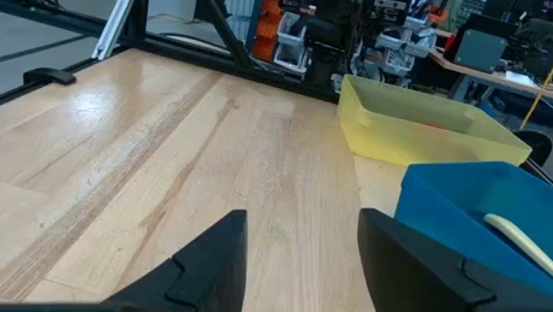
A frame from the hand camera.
How far must the jaws travel forward to reach the level of the thin wooden handle at x=498, y=222 (m)? Round it. Number only. 0.30
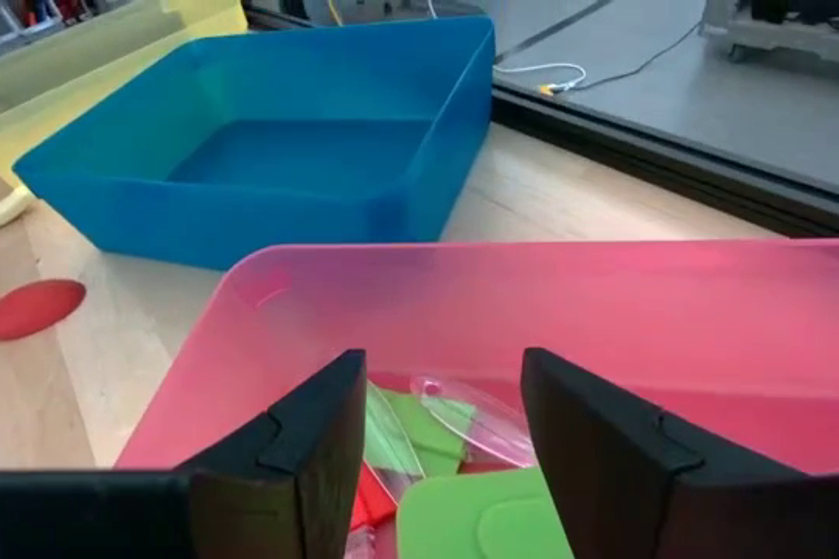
How far must the jaws travel forward to reach the level of the red spoon (m)? Round it. Number only. 0.18
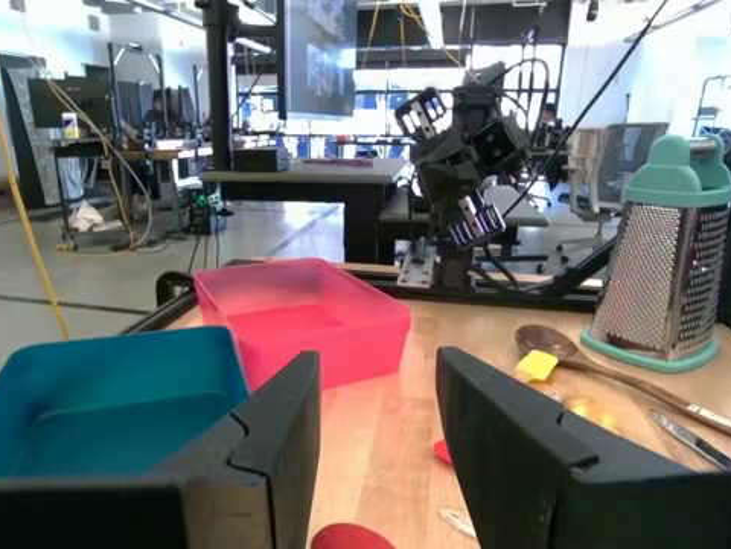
How far must the jaws travel forward to reach the level of the metal knife (m)? Round it. Number only. 0.21
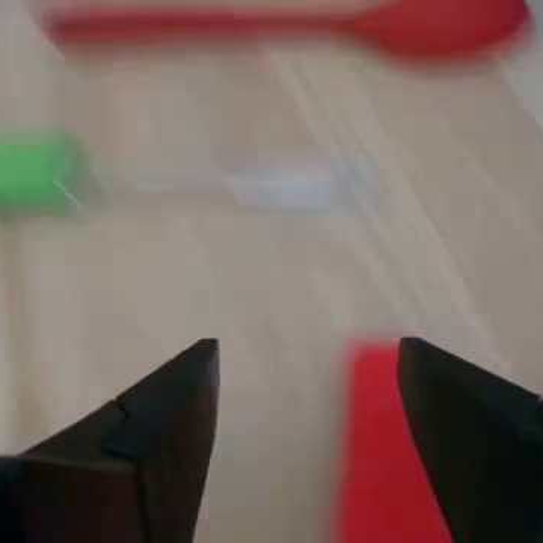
How far must the jaws travel forward to reach the level of the red spoon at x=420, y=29 (m)? Round it. Number only. 0.10
